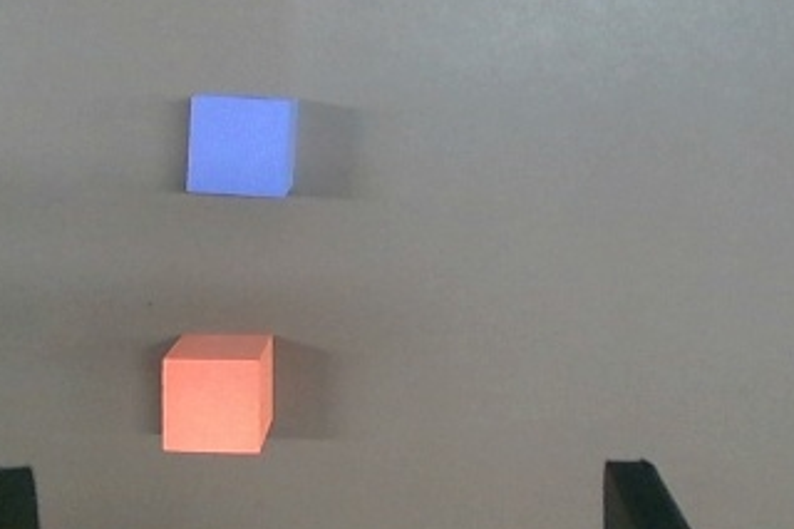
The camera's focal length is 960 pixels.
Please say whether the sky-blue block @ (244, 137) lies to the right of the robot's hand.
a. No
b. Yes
a.

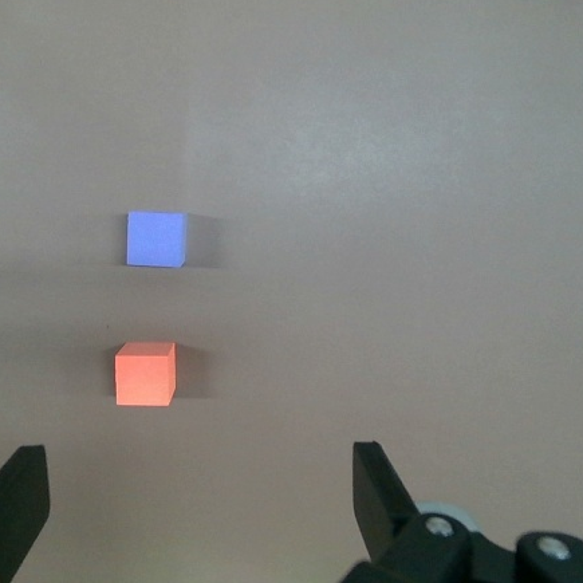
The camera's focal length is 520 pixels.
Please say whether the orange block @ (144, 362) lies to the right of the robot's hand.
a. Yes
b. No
b.

